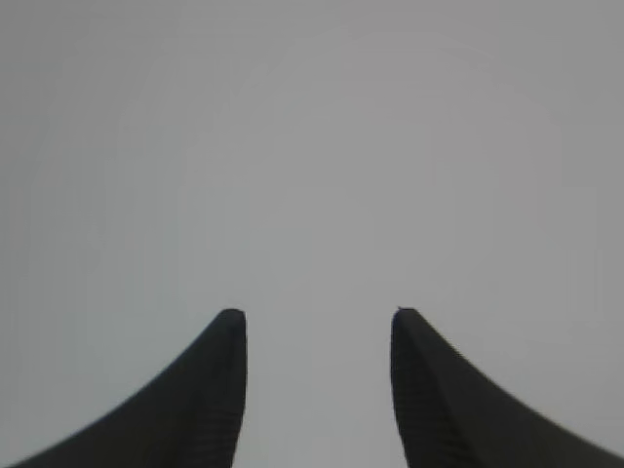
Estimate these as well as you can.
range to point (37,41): 32.5 cm.
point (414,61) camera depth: 33.0 cm.
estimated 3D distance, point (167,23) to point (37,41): 8.7 cm.
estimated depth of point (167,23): 32.8 cm.
